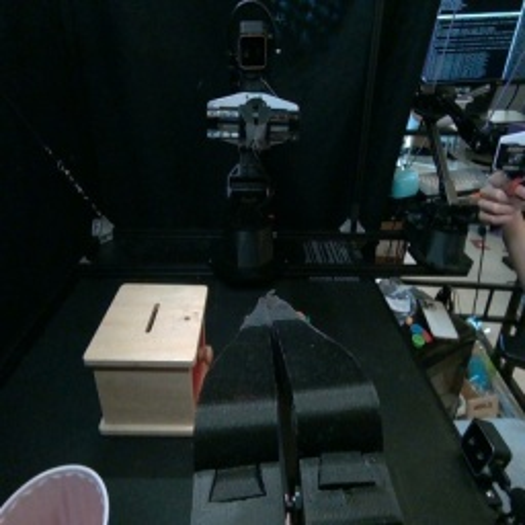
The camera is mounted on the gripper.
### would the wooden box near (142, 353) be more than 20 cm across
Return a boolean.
False

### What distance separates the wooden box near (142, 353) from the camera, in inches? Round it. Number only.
16

